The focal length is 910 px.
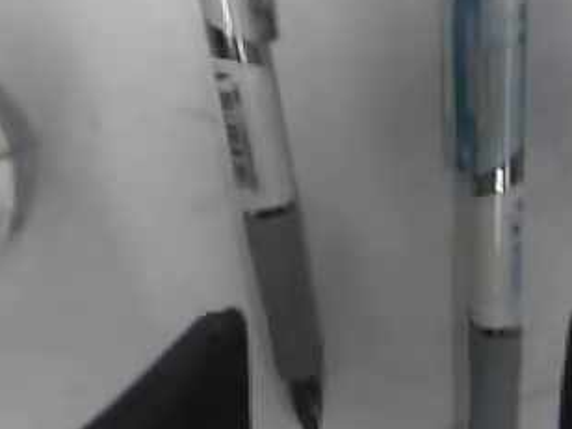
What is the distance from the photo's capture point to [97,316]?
21.7cm

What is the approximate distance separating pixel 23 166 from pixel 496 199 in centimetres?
10.4

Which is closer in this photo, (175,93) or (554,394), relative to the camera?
(175,93)

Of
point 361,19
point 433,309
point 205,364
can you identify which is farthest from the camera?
point 433,309

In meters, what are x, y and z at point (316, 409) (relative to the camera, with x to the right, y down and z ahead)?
(0.008, 0.046, 0.221)

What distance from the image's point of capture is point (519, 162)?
0.198 meters

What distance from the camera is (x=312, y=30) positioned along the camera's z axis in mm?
195

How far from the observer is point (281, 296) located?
8.20 inches

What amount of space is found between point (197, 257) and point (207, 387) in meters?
0.114

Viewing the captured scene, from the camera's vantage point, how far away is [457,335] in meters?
0.217

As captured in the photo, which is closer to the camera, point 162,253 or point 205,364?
point 205,364

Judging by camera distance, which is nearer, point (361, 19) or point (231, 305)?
point (361, 19)

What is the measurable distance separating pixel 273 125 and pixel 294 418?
7.3cm

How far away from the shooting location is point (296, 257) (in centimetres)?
20.6

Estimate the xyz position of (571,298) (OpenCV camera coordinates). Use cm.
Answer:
(6.8, 2.0, 21.5)

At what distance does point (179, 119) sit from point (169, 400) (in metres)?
0.114

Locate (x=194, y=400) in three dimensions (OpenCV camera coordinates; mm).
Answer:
(-9, 19, 96)

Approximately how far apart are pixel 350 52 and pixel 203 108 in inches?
1.35

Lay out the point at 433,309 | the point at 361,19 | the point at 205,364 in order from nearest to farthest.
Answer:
the point at 205,364 < the point at 361,19 < the point at 433,309

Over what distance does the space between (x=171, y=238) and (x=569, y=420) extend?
116 mm

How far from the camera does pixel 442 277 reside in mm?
213

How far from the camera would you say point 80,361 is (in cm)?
22.1

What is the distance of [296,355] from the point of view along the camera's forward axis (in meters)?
0.214
